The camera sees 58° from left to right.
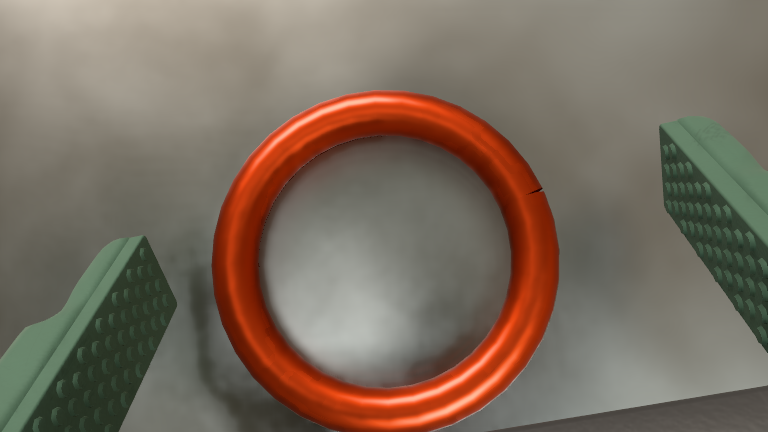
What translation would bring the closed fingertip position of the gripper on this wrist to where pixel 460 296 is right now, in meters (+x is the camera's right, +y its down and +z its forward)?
(0.016, 0.020, 0.027)

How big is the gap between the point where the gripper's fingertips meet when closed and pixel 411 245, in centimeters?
3.1

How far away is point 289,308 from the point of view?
182 millimetres

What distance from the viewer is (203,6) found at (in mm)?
197

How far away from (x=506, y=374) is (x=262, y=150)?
3.21 inches

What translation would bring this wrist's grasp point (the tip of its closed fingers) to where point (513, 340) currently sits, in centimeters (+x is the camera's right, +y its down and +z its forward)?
(2.7, 2.9, 1.3)

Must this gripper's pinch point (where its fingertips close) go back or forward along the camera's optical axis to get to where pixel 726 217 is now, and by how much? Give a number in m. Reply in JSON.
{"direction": "back", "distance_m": 0.042}

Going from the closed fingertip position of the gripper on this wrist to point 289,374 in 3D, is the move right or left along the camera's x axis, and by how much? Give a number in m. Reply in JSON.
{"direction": "left", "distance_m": 0.026}

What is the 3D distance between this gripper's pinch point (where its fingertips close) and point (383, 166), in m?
0.037

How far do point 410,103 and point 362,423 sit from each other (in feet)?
0.260

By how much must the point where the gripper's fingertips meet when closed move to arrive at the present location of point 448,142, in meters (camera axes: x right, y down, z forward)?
(0.013, -0.020, 0.024)

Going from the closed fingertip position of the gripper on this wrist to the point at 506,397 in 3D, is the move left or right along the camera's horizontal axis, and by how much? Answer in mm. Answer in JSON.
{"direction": "right", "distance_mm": 27}

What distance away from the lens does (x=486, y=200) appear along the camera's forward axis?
0.183 m

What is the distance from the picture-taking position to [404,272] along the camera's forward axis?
182mm

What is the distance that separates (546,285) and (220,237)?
0.265ft

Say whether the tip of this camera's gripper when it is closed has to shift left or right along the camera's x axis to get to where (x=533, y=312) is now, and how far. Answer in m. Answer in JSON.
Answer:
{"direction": "right", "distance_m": 0.032}

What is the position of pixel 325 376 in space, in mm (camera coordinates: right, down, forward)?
(-14, 39, 171)

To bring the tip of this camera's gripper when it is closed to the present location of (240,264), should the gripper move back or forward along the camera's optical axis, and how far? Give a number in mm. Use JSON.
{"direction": "forward", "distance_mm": 21}

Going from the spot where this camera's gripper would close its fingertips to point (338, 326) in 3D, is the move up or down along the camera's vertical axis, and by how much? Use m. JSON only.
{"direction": "down", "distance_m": 0.028}

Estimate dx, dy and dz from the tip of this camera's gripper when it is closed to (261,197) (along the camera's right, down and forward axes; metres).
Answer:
(-0.034, -0.006, 0.024)
